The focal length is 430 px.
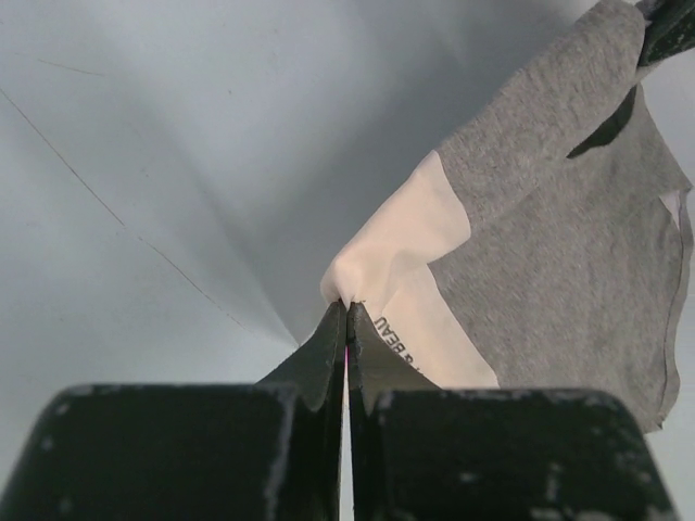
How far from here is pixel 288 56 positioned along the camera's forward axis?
0.726 feet

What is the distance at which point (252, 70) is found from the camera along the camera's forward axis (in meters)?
0.21

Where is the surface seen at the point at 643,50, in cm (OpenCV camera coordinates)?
(11.4, -7.9, 16.4)

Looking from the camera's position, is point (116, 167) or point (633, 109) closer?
point (116, 167)

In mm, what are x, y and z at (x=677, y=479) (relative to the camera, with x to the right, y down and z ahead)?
(252, 172, 323)

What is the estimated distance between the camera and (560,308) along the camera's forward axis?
278mm

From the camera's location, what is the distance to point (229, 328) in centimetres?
21.3

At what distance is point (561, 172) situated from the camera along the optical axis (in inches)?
10.91

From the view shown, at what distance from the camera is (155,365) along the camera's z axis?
7.94 inches

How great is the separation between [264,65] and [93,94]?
0.08 metres

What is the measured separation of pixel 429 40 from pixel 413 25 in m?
0.01

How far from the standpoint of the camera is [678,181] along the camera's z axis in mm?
315

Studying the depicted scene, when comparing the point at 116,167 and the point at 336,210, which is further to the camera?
the point at 336,210

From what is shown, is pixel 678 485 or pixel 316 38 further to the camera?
pixel 678 485

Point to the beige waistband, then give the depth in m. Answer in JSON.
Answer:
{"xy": [375, 277], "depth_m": 0.151}

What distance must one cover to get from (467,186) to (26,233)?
18.8 centimetres

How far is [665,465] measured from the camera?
318 millimetres

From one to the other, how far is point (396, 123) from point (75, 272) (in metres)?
0.18
